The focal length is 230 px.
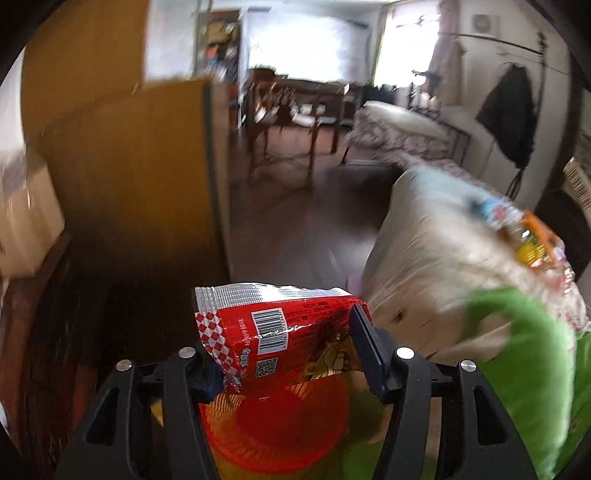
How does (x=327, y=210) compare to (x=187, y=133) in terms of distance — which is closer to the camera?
(x=187, y=133)

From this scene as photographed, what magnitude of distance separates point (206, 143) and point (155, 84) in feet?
0.599

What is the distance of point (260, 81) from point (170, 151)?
3.439 ft

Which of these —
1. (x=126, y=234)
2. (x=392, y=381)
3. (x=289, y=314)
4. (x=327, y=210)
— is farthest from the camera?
(x=327, y=210)

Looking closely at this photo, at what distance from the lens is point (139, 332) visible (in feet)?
2.013

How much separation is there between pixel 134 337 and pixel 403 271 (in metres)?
0.816

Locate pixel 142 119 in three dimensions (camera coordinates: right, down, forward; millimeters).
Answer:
(-317, -271, 327)

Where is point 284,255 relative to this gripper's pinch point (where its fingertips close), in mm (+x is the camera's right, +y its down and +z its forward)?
(-47, -13, 839)

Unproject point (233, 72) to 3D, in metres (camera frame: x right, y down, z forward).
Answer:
(-0.931, -2.650, 2.519)

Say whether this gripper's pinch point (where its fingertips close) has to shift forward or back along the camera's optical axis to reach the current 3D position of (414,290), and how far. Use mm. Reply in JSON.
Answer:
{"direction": "forward", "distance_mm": 81}

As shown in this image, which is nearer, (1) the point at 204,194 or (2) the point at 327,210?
(1) the point at 204,194

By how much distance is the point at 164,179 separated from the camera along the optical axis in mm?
434

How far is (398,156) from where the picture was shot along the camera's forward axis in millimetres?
1247

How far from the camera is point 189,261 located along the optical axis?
59.8 cm

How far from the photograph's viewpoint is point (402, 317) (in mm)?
217

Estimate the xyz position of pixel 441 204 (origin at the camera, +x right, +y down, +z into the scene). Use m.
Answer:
(0.265, -0.085, 0.346)

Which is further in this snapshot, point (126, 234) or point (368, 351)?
point (126, 234)

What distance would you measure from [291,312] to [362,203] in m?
1.391

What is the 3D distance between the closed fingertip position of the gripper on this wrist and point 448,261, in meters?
0.193

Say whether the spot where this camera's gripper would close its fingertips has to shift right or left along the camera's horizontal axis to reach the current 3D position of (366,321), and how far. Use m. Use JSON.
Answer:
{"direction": "right", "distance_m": 0.031}

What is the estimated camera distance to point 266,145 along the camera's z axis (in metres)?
1.734

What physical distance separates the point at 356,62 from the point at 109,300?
4.021 meters

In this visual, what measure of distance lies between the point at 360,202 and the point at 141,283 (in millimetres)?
1274

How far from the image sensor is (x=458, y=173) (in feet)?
4.135

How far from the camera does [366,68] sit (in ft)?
8.526

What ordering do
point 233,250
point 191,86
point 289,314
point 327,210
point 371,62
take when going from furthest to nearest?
point 371,62, point 327,210, point 233,250, point 191,86, point 289,314

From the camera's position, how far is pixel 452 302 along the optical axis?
0.169 m
